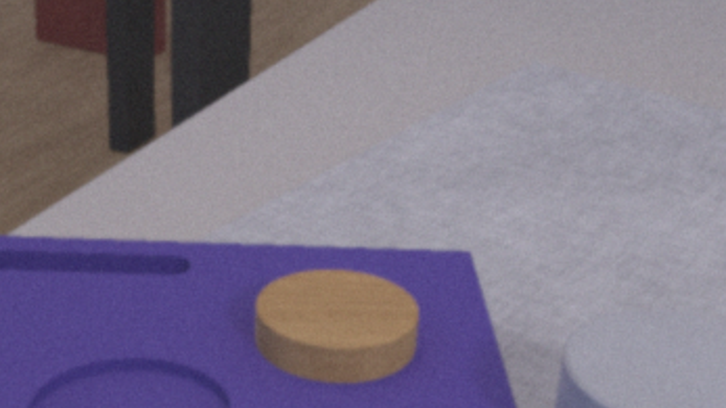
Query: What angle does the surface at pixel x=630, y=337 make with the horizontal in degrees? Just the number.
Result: 0
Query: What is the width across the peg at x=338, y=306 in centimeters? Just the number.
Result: 4
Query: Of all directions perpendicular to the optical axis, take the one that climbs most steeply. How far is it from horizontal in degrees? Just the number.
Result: 66
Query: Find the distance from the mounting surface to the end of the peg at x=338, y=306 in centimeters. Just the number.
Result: 1
